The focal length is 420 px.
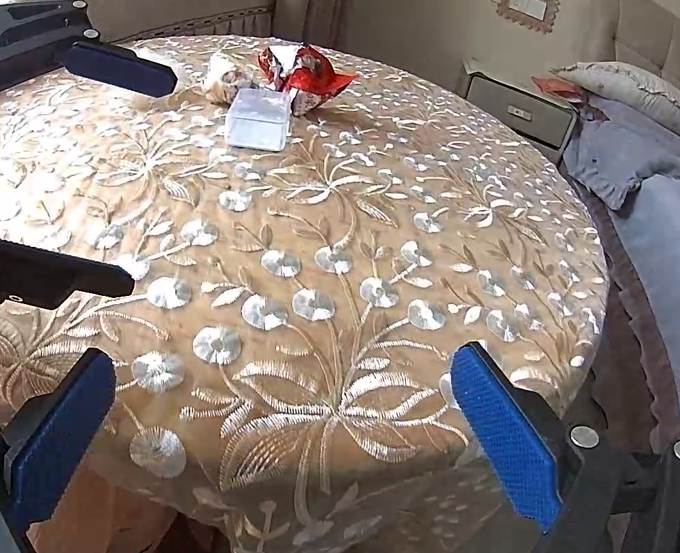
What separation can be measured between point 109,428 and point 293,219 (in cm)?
19.2

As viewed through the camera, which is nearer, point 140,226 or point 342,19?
point 140,226

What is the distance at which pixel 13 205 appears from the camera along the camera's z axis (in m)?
0.235

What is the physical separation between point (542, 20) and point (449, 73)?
52.9 cm

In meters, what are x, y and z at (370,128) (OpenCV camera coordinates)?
(0.037, -0.164, 0.449)

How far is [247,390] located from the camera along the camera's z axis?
7.32 inches

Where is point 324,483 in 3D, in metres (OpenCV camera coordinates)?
(-0.004, 0.091, 0.167)

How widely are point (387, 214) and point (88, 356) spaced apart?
0.866 feet

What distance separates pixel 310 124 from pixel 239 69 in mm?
99

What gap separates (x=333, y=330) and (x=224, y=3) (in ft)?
3.519

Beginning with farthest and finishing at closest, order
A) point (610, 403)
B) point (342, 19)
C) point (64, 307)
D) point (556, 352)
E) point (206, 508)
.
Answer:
point (342, 19), point (610, 403), point (556, 352), point (64, 307), point (206, 508)

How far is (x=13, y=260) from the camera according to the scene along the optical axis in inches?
3.85

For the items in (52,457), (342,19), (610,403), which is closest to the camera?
(52,457)

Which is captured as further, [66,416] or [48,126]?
[48,126]

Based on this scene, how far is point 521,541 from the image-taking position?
2.110ft

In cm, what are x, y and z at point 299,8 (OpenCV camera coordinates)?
(-10.7, -86.0, 114.7)

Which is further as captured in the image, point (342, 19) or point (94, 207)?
point (342, 19)

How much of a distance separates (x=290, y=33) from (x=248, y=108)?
3.551 ft

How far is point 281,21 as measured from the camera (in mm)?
1187

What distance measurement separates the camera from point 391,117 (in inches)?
19.56

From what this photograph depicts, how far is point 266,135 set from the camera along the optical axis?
0.352m

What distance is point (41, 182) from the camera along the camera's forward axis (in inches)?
10.29

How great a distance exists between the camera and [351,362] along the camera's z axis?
0.701ft
